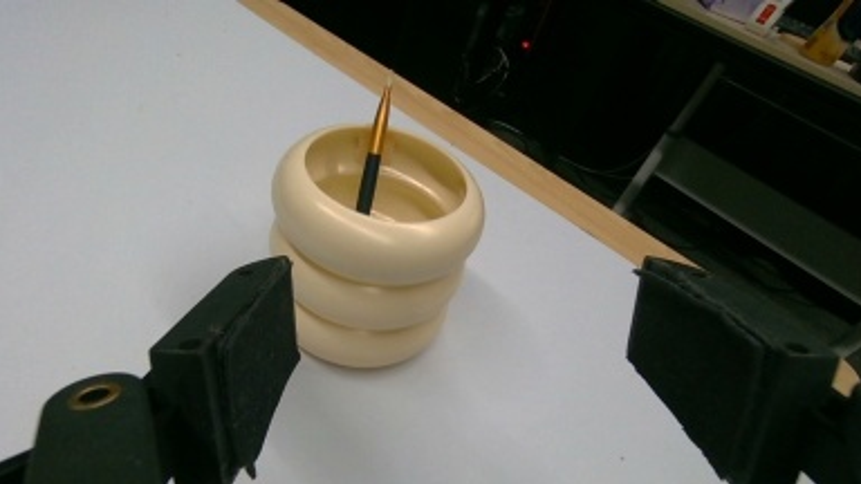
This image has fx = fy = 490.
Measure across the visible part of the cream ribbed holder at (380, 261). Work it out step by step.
True size ≈ 9.7 cm
Edge pixels: (269, 242), (469, 251)
Size in the image = √((469 - 269)² + (251 - 242)²) = 200 px
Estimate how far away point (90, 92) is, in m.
0.384
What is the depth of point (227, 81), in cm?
44.9
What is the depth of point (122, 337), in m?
0.248
